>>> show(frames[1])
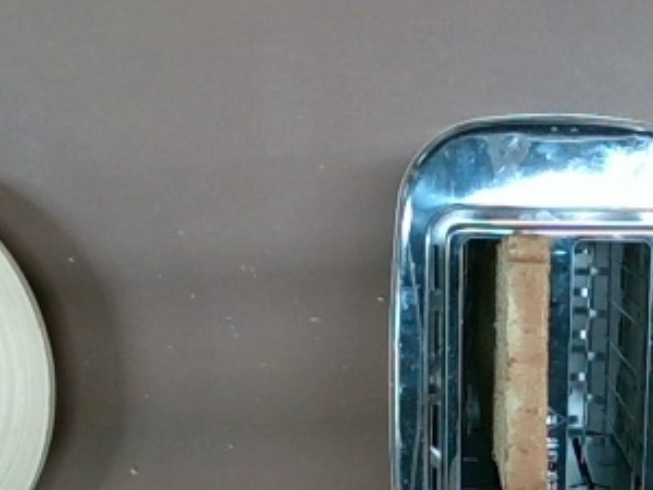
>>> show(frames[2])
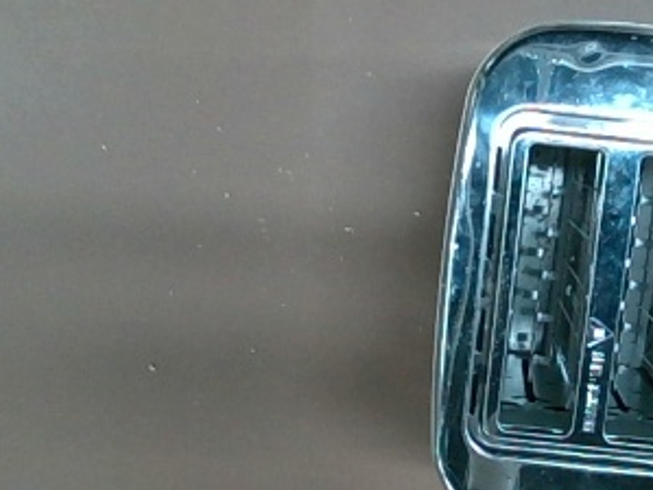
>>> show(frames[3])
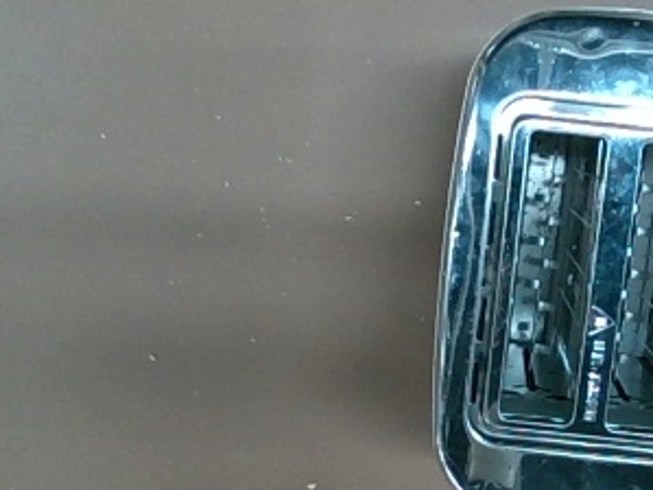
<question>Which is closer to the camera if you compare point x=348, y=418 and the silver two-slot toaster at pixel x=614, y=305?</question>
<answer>The nearer one is the silver two-slot toaster at pixel x=614, y=305.</answer>
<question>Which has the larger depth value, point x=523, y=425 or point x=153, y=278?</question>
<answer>The farther one is point x=153, y=278.</answer>
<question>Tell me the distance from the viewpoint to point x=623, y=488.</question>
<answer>Somewhere near 390 mm.</answer>
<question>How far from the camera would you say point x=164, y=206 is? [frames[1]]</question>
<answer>Its depth is about 610 mm.</answer>
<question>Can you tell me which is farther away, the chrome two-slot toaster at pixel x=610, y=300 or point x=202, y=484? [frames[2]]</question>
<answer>I'd go with point x=202, y=484.</answer>
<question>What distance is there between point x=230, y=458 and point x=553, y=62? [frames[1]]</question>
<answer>354 mm</answer>
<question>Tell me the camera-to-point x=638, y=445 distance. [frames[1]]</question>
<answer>Point x=638, y=445 sits about 409 mm away.</answer>
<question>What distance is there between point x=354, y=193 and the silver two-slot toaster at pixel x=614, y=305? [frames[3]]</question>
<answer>Estimated: 240 mm.</answer>
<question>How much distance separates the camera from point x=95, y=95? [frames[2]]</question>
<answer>Estimated at 609 mm.</answer>
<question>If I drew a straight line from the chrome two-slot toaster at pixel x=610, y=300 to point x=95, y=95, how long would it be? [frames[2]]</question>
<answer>My estimate is 386 mm.</answer>
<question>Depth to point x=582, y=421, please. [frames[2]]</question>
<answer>394 mm, roughly.</answer>
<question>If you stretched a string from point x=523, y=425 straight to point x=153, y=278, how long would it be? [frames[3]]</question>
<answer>The distance is about 309 mm.</answer>
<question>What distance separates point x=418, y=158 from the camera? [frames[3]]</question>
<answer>That's 569 mm.</answer>
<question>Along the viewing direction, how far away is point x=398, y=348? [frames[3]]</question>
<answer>Around 588 mm.</answer>
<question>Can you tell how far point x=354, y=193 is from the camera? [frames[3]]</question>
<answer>It's about 581 mm away.</answer>
